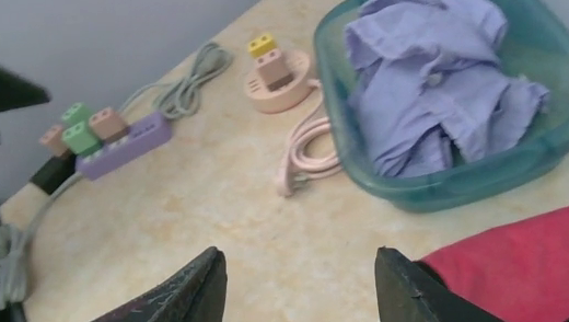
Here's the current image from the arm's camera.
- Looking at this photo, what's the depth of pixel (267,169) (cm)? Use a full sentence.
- The camera is separated from pixel (267,169) by 63.2 centimetres.
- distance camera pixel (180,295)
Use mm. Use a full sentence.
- Along the camera's viewing axis, pixel (180,295) is 101 millimetres out.
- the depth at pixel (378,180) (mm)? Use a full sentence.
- Pixel (378,180) is at a depth of 428 millimetres.
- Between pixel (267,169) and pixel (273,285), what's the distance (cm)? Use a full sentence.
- Measured in 3D, the distance from pixel (267,169) to pixel (273,285) is 17.7 centimetres.
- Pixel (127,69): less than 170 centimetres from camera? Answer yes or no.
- yes
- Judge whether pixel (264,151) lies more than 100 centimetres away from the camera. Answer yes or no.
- no
